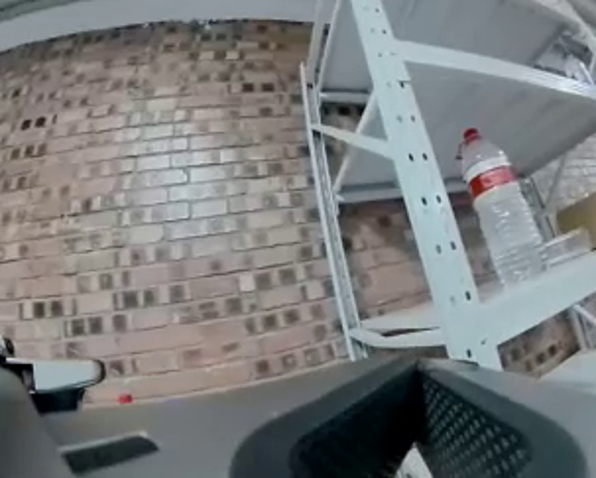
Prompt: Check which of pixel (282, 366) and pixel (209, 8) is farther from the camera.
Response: pixel (209, 8)

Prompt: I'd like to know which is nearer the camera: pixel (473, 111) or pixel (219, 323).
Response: pixel (473, 111)

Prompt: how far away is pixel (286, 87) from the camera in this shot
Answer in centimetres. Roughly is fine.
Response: 114

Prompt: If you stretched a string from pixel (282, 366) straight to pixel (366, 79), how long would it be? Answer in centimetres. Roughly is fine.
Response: 103

